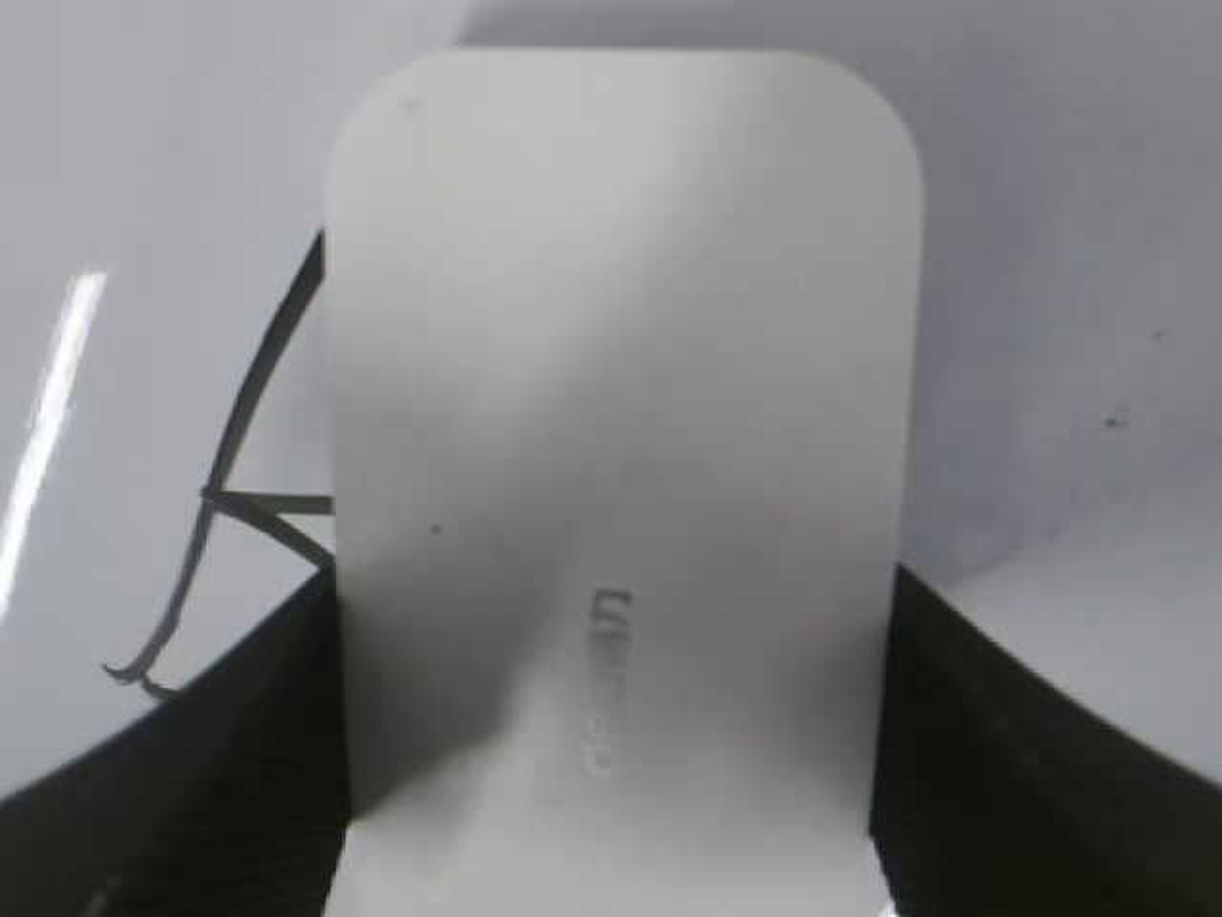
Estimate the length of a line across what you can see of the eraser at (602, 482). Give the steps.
Real span ≈ 6.0 cm
Edge pixels: (335, 482), (902, 482)
Apparent span = 902 − 335 = 567 px
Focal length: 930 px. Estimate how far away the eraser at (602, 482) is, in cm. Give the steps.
Depth = focal length × real span ÷ apparent span = 930 × 6.0 ÷ 567 = 9.8 cm
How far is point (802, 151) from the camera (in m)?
0.091
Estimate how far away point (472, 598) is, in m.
0.101
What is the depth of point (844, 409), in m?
0.095
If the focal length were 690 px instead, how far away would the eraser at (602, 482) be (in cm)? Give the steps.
Depth = focal length × real span ÷ apparent span = 690 × 6.0 ÷ 567 = 7.3 cm
